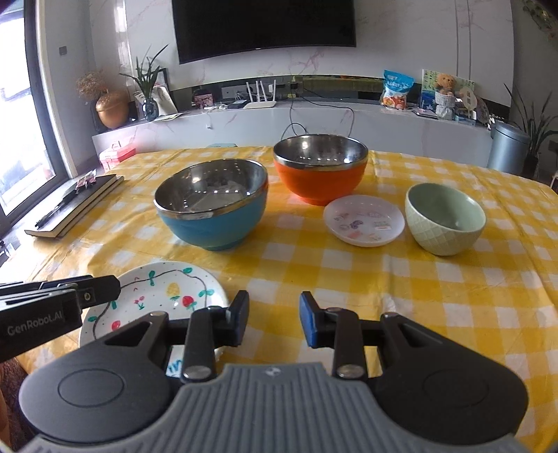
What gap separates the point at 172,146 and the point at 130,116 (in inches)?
28.42

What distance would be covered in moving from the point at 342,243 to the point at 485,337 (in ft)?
0.62

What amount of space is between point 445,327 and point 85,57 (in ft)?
10.08

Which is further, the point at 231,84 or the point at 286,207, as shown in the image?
the point at 231,84

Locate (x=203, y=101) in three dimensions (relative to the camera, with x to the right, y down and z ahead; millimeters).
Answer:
(-554, -1042, 1808)

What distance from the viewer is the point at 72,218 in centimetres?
38.2

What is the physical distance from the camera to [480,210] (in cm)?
23.1

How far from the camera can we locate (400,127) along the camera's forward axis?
1333 millimetres

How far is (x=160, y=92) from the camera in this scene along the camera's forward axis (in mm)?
1705

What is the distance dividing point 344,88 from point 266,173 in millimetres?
1637

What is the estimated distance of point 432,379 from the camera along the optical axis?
0.05 meters

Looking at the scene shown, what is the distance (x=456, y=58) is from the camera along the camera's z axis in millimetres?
1105

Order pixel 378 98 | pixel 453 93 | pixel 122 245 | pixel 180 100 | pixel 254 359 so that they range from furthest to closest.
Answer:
pixel 180 100 → pixel 378 98 → pixel 453 93 → pixel 122 245 → pixel 254 359

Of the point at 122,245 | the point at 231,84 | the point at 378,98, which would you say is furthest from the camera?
the point at 231,84

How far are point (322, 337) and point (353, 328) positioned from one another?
13mm

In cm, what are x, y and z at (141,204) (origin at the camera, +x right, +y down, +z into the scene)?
(-23.2, -5.4, 41.2)

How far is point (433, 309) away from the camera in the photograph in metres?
0.20

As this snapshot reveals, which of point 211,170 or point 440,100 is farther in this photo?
point 440,100

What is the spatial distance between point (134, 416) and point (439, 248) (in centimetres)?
28.1

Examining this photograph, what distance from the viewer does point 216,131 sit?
1.65 metres

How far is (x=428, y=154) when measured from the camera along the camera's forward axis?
1.37 metres

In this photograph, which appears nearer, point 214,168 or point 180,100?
point 214,168

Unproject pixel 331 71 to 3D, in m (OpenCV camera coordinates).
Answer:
(0.373, -1.082, 1.461)
